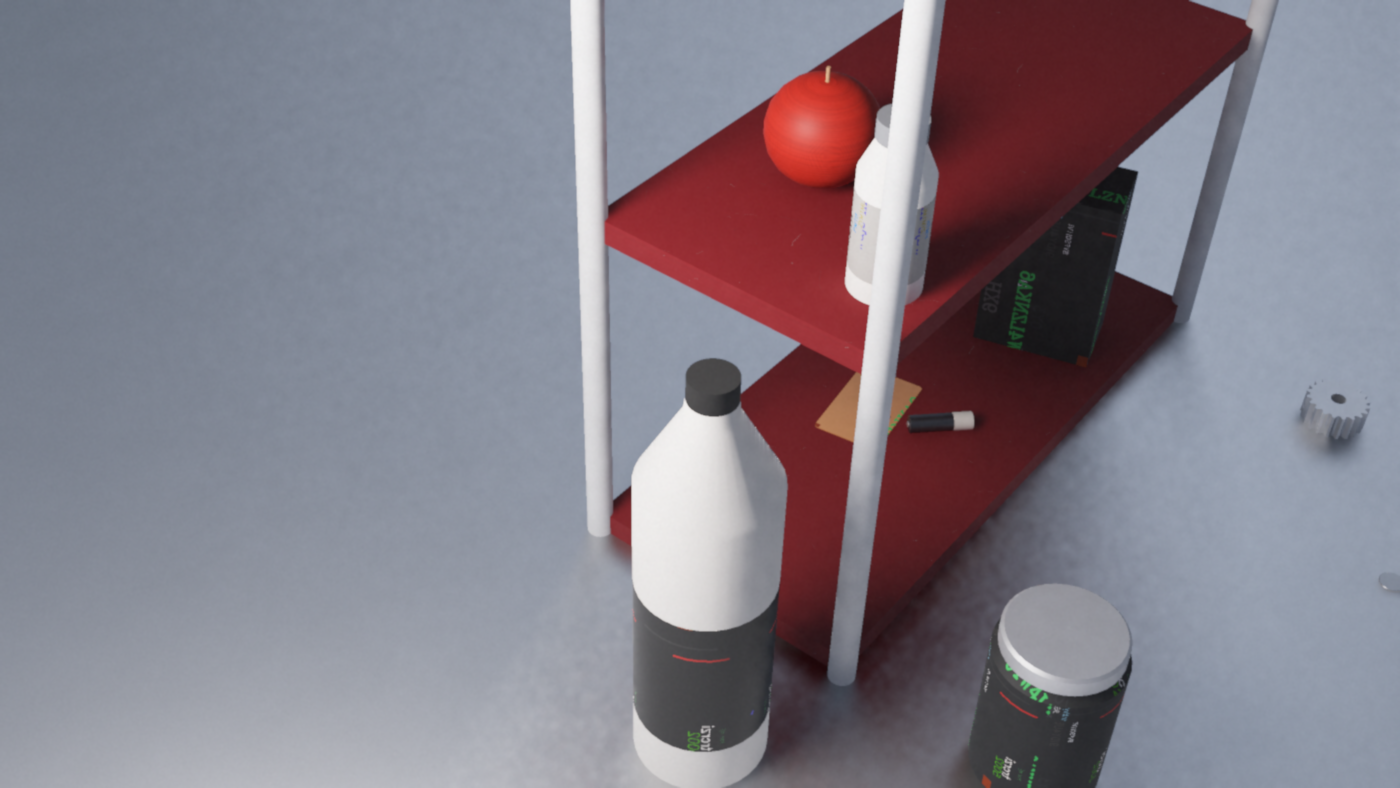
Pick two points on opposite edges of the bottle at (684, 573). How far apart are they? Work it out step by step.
True size ≈ 8.5 cm
Edge pixels: (632, 573), (780, 573)
Apparent size = 780 - 632 = 148 px
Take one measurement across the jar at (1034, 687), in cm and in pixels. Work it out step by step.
True size ≈ 8.2 cm
Edge pixels: (983, 676), (1120, 706)
Apparent size = √((1120 - 983)² + (706 - 676)²) = 140 px
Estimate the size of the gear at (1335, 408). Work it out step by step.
True size ≈ 4.9 cm
Edge pixels: (1304, 397), (1365, 420)
Apparent size = √((1365 - 1304)² + (420 - 397)²) = 65 px
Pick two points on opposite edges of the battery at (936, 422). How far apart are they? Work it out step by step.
True size ≈ 5.2 cm
Edge pixels: (907, 424), (973, 420)
Apparent size = √((973 - 907)² + (424 - 420)²) = 66 px
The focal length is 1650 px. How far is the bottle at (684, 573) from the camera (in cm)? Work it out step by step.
Distance from the camera = focal length × true size / apparent size = 1650 × 8.5 / 148 = 94.8 cm
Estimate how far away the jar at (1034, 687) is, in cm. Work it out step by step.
Distance from the camera = focal length × true size / apparent size = 1650 × 8.2 / 140 = 96.6 cm
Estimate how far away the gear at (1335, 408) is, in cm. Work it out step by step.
Distance from the camera = focal length × true size / apparent size = 1650 × 4.9 / 65 = 124.4 cm
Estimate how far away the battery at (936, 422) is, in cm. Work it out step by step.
Distance from the camera = focal length × true size / apparent size = 1650 × 5.2 / 66 = 130.0 cm
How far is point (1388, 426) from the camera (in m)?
1.329
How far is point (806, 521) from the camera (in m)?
1.210
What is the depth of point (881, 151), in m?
0.921
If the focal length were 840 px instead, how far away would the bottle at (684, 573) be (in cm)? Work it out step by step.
Distance from the camera = focal length × true size / apparent size = 840 × 8.5 / 148 = 48.2 cm
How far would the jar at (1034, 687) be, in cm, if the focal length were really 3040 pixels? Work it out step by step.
Distance from the camera = focal length × true size / apparent size = 3040 × 8.2 / 140 = 178.1 cm
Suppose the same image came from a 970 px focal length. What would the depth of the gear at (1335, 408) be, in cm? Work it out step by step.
Distance from the camera = focal length × true size / apparent size = 970 × 4.9 / 65 = 73.1 cm
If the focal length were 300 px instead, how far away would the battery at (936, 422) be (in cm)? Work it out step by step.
Distance from the camera = focal length × true size / apparent size = 300 × 5.2 / 66 = 23.6 cm
